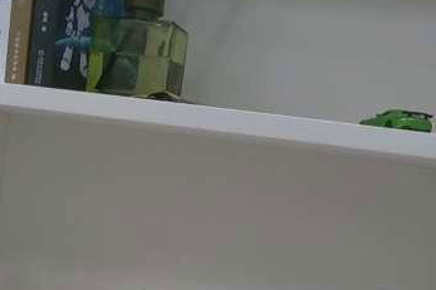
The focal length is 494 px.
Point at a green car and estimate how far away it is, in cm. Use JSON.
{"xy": [397, 118], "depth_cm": 42.1}
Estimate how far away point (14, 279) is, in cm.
66.5
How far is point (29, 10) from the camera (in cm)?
44.9
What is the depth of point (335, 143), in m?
0.36
